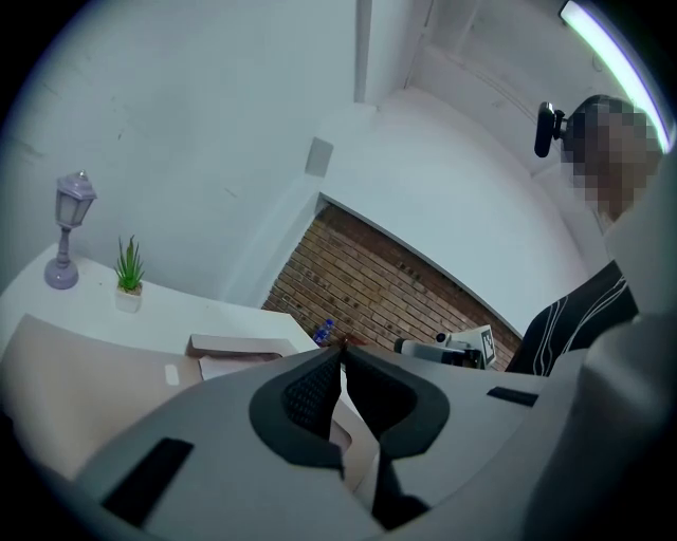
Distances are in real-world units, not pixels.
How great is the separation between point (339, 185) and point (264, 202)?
17.88 inches

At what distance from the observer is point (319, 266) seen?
1049mm

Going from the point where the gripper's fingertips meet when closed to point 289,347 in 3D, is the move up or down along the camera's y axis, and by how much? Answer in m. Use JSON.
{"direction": "down", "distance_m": 0.130}

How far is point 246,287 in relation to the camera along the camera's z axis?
2.842 ft

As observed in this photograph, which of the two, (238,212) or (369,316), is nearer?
(238,212)

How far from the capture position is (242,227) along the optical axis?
0.728 m

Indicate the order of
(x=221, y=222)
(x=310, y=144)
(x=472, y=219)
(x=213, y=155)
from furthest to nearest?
(x=472, y=219) → (x=310, y=144) → (x=221, y=222) → (x=213, y=155)

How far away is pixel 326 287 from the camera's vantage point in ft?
3.419

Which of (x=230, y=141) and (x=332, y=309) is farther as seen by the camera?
(x=332, y=309)

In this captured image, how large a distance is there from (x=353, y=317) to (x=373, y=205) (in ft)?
2.380

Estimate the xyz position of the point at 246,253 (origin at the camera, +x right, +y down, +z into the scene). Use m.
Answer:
(-0.549, -0.100, 0.863)

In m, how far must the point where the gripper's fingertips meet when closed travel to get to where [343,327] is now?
0.974

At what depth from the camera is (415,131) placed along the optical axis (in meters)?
0.911

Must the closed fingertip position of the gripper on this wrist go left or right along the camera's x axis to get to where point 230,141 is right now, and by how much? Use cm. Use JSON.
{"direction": "left", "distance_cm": 38.3}

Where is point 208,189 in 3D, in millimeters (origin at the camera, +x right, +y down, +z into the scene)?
(-471, -289, 443)

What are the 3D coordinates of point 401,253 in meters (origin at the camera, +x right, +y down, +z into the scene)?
(0.415, -0.114, 1.039)

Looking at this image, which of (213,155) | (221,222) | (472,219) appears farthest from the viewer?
(472,219)

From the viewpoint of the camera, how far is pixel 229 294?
2.841 ft

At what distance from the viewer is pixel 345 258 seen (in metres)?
1.048

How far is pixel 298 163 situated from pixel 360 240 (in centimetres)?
60.7

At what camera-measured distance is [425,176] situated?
2.969ft

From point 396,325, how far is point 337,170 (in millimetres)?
1096

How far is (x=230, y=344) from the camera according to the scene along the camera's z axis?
9.33 inches

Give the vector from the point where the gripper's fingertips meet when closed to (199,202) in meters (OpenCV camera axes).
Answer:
(-0.509, -0.295, 0.325)

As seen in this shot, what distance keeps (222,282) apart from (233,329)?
1.995 feet

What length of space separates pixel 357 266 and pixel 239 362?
0.866m
